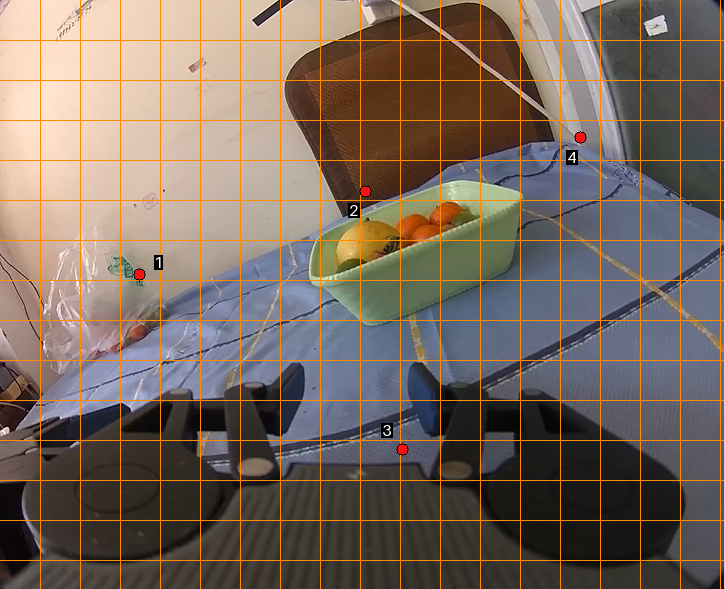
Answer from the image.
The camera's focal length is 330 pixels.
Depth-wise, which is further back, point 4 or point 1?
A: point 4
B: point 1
B
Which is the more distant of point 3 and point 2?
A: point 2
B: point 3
A
